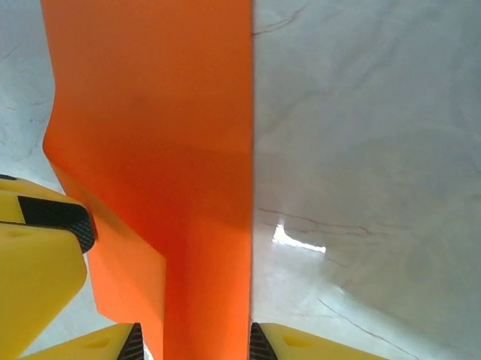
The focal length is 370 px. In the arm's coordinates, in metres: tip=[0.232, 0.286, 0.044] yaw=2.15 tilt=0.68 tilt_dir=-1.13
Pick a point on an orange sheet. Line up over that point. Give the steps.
Orange sheet: at (148, 142)
Going straight down, the gripper lands at: (262, 281)
Offset right in the picture ~ -0.046 m
Offset up in the picture ~ 0.041 m
Picture right, in the arm's axes = (cos(yaw), sin(yaw)) = (cos(2.15), sin(2.15)) = (-0.547, 0.837)
Picture up, in the arm's axes = (-sin(yaw), cos(yaw)) = (-0.837, -0.547)
Move = offset right * picture right + offset up * picture up = -0.046 * (-0.547, 0.837) + 0.041 * (-0.837, -0.547) = (-0.009, -0.061) m
New position = tip + move = (0.232, 0.286) + (-0.009, -0.061) = (0.223, 0.225) m
Length of the move = sqrt((-0.009)**2 + (-0.061)**2) = 0.062 m
Already lined up (within 0.02 m)? 0.062 >= 0.02, so no
